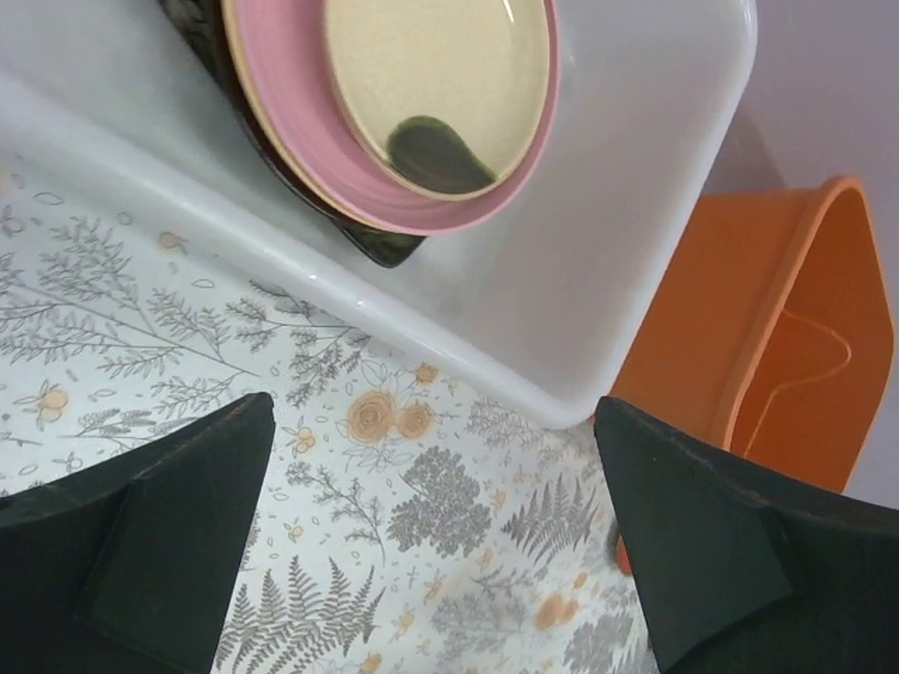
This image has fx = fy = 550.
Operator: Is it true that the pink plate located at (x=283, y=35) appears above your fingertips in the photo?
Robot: yes
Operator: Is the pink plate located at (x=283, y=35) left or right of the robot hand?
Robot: left
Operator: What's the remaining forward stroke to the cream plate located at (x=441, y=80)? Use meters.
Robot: 0.223 meters
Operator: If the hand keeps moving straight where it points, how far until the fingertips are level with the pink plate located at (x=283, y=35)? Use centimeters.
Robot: 18.0 centimeters
